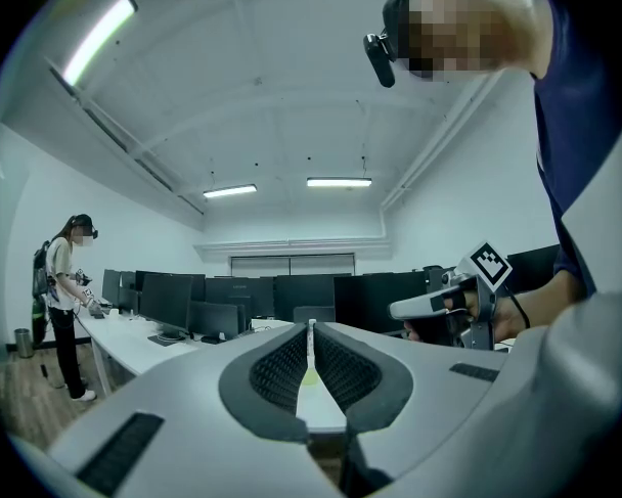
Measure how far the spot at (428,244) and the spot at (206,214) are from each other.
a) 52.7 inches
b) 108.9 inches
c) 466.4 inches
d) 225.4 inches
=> d
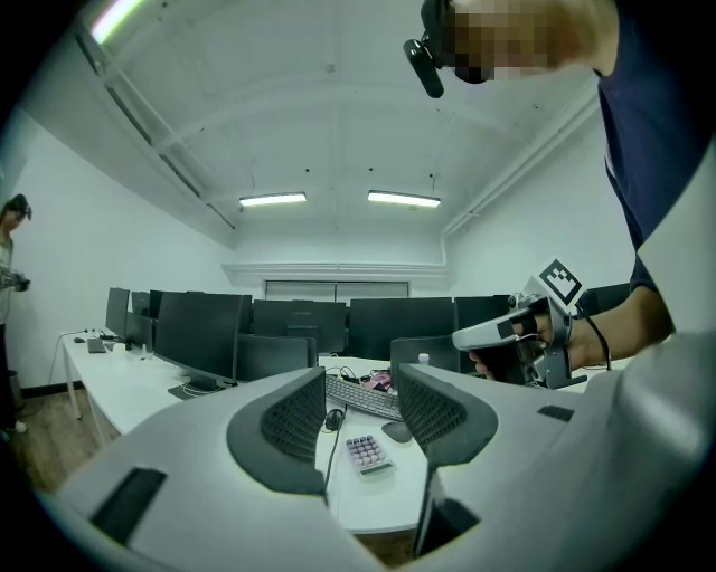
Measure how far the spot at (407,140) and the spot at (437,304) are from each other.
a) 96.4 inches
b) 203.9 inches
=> a
